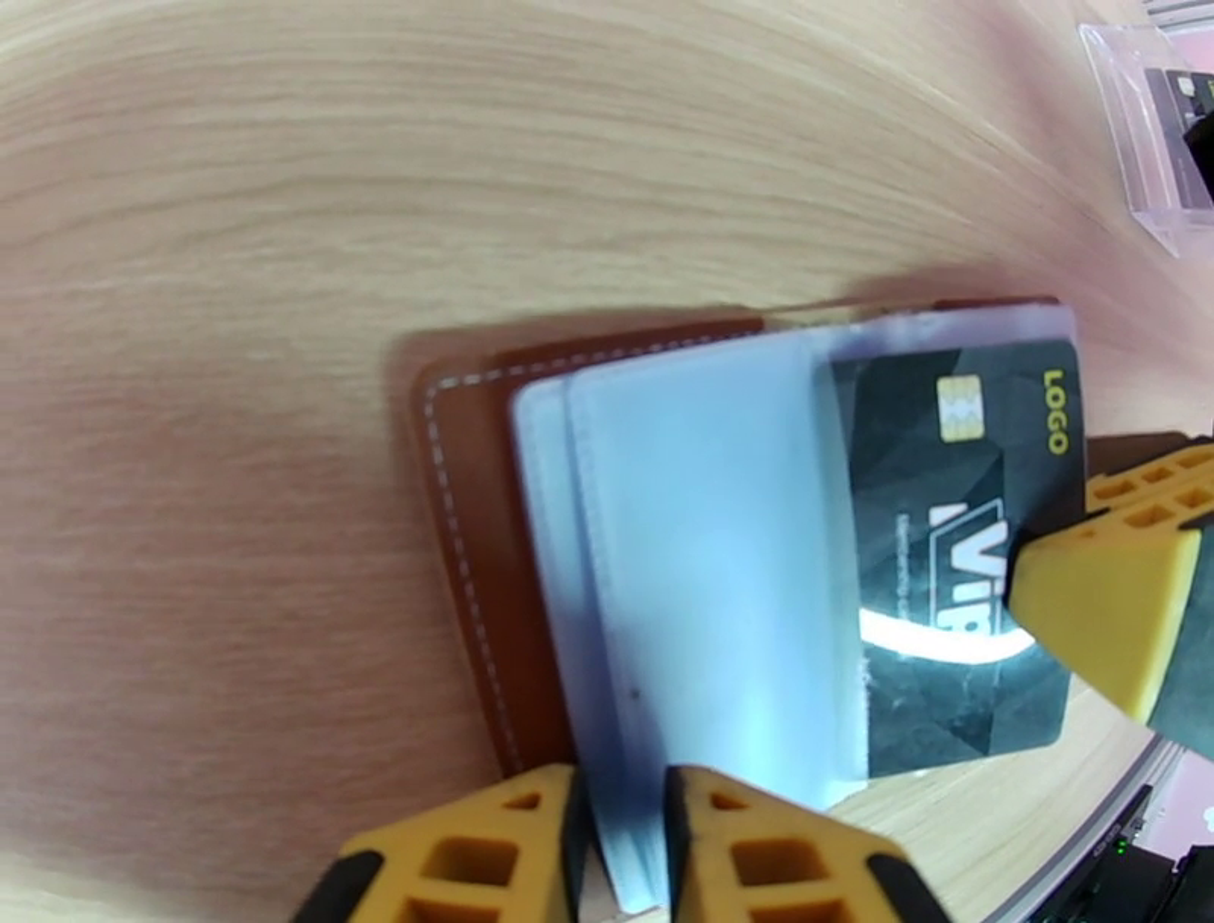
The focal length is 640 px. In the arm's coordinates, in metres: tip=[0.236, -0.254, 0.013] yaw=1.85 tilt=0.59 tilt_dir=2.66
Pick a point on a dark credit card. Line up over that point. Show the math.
Dark credit card: pixel (962, 437)
Going straight down, the gripper lands at: (619, 780)
Gap right in the image ≈ 0.060 m
Gap up in the image ≈ 0.054 m
Image right, in the arm's axes = (cos(yaw), sin(yaw)) = (cos(1.85), sin(1.85)) = (-0.276, 0.961)
Image up, in the arm's axes = (-sin(yaw), cos(yaw)) = (-0.961, -0.276)
Move = gap right · image right + gap up · image up = 0.060 · (-0.276, 0.961) + 0.054 · (-0.961, -0.276) = (-0.068, 0.043) m
Target = tip + move = (0.236, -0.254) + (-0.068, 0.043) = (0.168, -0.211) m
Distance to move = √((-0.068)² + 0.043²) = 0.080 m
Already lined up (within 0.02 m)? 0.080 ≥ 0.02, so no
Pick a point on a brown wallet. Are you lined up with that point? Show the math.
Brown wallet: pixel (462, 392)
Going straight down, the gripper lands at: (619, 780)
Gap right in the image ≈ -0.022 m
Gap up in the image ≈ 0.059 m
Image right, in the arm's axes = (cos(yaw), sin(yaw)) = (cos(1.85), sin(1.85)) = (-0.276, 0.961)
Image up, in the arm's axes = (-sin(yaw), cos(yaw)) = (-0.961, -0.276)
Move = gap right · image right + gap up · image up = -0.022 · (-0.276, 0.961) + 0.059 · (-0.961, -0.276) = (-0.051, -0.037) m
Target = tip + move = (0.236, -0.254) + (-0.051, -0.037) = (0.185, -0.291) m
Distance to move = √((-0.051)² + (-0.037)²) = 0.063 m
Lined up (within 0.02 m)? 0.063 ≥ 0.02, so no
